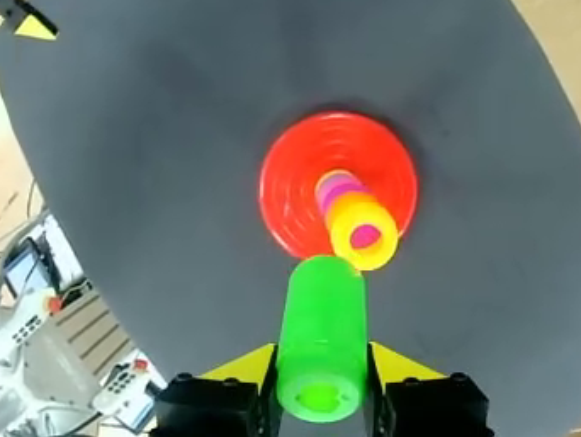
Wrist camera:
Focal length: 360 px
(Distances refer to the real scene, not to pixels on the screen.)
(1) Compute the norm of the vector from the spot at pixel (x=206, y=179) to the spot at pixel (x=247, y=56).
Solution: As the crow flies, the spot at pixel (x=206, y=179) to the spot at pixel (x=247, y=56) is 0.148 m.
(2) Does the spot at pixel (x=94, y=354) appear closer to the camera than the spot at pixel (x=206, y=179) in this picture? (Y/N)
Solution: N
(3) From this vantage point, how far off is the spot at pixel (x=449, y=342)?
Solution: The spot at pixel (x=449, y=342) is at a depth of 0.414 m.
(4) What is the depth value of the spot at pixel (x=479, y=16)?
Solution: In this image, the depth of the spot at pixel (x=479, y=16) is roughly 0.343 m.
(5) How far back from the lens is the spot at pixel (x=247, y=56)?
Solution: In camera coordinates, the spot at pixel (x=247, y=56) has a depth of 0.380 m.
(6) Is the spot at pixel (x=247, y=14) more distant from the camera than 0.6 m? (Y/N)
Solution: N
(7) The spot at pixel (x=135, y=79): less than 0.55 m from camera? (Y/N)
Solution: Y
